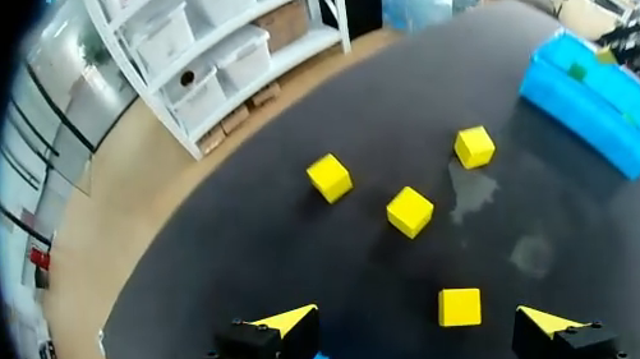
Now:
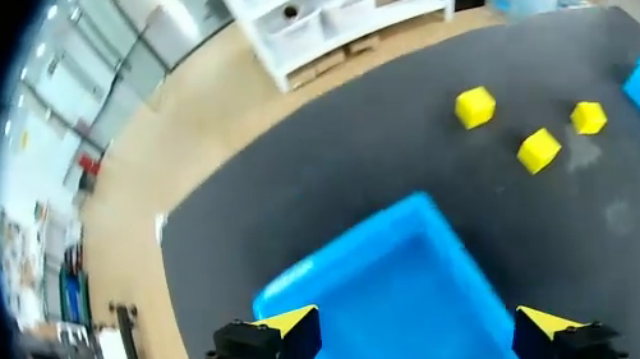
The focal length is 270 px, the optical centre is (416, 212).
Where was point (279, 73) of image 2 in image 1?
[189, 141]
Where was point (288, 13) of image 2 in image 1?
[184, 80]
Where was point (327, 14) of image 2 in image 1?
[225, 71]
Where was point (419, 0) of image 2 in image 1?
[315, 37]
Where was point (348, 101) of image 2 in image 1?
[215, 195]
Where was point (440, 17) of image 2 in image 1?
[337, 50]
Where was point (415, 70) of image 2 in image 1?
[275, 142]
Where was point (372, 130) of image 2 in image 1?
[238, 227]
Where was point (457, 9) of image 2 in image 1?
[354, 38]
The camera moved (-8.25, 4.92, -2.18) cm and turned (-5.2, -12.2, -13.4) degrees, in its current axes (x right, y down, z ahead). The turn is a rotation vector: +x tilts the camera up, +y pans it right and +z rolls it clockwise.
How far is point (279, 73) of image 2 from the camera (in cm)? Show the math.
Same point in image 1: (189, 141)
Lens distortion: too large to triangulate
Estimated depth ≈ 114.3 cm
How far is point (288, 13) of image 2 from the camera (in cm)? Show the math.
Same point in image 1: (184, 80)
Lens distortion: too large to triangulate
Estimated depth ≈ 88.8 cm
